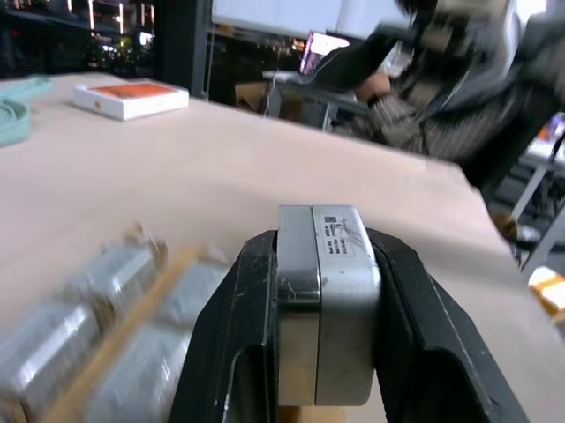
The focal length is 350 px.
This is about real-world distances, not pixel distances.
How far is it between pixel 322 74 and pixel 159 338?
6.66 inches

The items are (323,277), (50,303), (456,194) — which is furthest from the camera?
(456,194)

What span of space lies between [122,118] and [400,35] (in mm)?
431

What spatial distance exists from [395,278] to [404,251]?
11 mm

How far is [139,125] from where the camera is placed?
0.509 meters

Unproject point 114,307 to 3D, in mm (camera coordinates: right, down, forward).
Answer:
(-79, 43, 158)

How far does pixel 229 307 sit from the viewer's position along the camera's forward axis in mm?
62

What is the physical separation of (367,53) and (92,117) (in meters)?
0.440

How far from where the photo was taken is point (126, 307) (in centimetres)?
16.4

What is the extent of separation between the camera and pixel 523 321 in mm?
275

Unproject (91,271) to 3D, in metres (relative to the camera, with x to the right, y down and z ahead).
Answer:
(-0.095, 0.028, 0.169)

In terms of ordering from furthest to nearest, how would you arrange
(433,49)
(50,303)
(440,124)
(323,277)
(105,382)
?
(440,124) → (433,49) → (50,303) → (105,382) → (323,277)

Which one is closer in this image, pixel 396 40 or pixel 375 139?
pixel 396 40

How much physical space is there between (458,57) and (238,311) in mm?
221

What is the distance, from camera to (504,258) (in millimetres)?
363

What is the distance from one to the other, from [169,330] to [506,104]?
926 millimetres

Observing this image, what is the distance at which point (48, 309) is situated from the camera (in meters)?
0.145

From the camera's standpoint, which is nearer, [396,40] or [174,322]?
[174,322]

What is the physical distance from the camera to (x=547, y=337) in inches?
10.36

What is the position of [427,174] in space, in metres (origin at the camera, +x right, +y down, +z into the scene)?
(0.242, -0.071, 0.584)

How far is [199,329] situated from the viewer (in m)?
0.060

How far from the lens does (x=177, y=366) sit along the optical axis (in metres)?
0.131

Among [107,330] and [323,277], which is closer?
[323,277]
